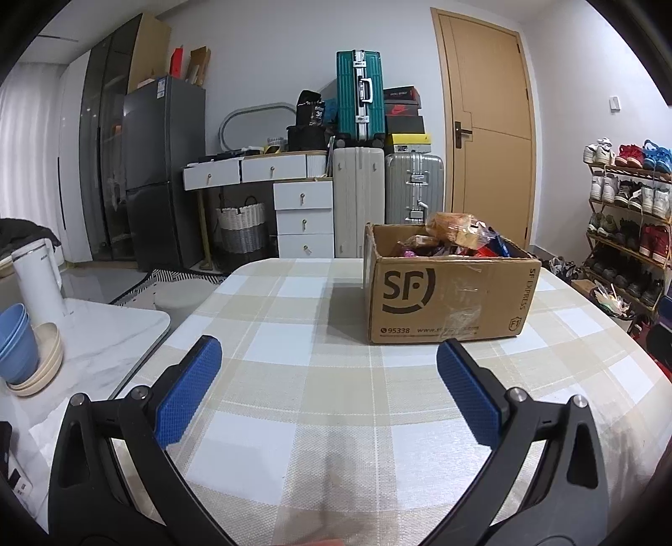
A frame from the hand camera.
The range from the camera to the point at [182, 275] is one hundred sixty-three centimetres.
Seen from the camera, the point at [468, 304] lies at a depth of twenty-five centimetres.
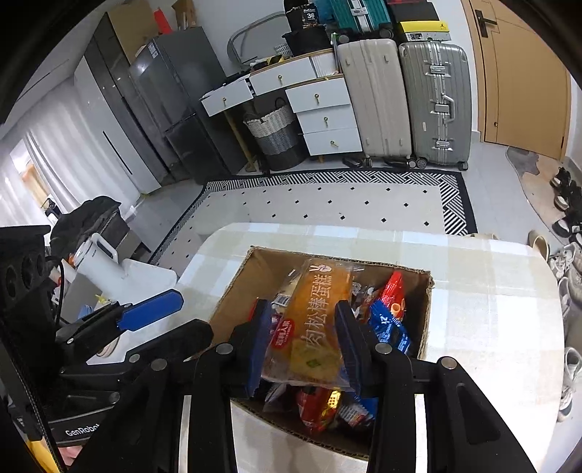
The range from the camera to the point at [264, 204] is one hundred thirty-four centimetres.
Seen from the camera, the point at [361, 212] lies at a depth of one hundred two centimetres.
